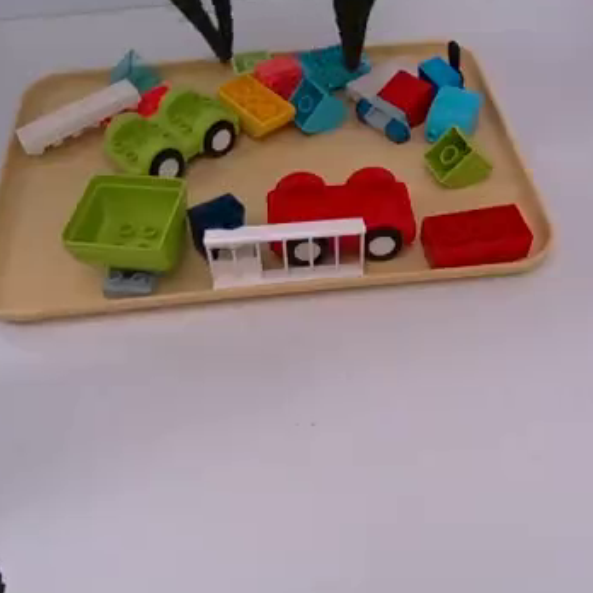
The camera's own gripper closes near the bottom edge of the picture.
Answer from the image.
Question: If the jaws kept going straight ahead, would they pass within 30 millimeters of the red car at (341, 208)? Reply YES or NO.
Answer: NO

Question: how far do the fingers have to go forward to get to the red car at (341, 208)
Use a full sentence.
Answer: Along the tool axis, the red car at (341, 208) sits beyond the tool tip by 35.4 centimeters.

